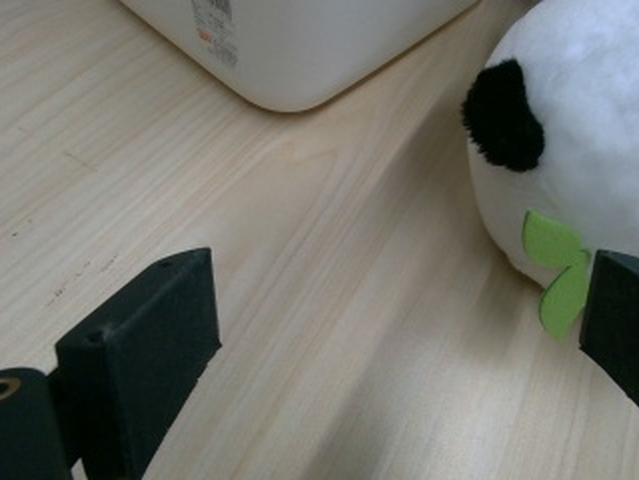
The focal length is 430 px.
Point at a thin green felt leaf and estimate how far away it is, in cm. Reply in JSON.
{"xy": [550, 239], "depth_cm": 15.2}
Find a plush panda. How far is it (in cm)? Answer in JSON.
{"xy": [624, 107], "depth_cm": 13.4}
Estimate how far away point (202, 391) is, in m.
0.160
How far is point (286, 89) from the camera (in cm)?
20.8
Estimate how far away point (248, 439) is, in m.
0.155
